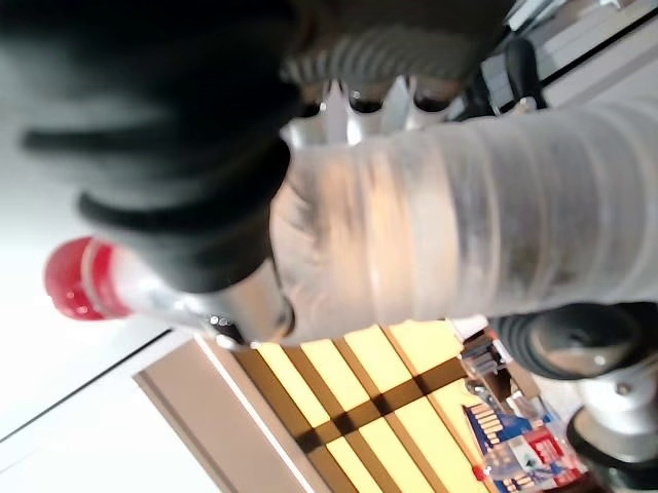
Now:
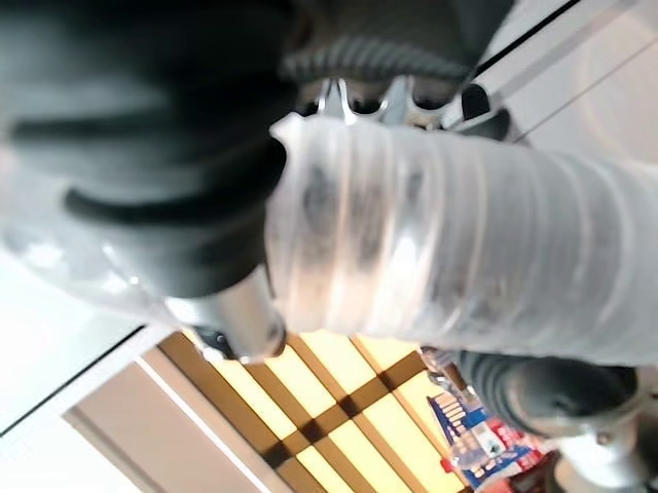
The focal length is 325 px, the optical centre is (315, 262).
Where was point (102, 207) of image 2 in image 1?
on the gripper
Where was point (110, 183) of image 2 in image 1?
on the gripper
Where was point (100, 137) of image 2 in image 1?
on the gripper
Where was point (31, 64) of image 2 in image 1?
on the gripper
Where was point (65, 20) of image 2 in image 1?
on the gripper
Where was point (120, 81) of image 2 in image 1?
on the gripper
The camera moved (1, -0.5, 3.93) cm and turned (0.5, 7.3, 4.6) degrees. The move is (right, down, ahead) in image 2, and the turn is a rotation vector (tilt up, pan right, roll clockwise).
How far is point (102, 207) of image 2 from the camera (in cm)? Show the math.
In image 1: it moves with the camera, so can't triangulate
Estimated depth ≈ 5.9 cm
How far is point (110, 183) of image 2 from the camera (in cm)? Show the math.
In image 1: it moves with the camera, so can't triangulate
Estimated depth ≈ 5.8 cm
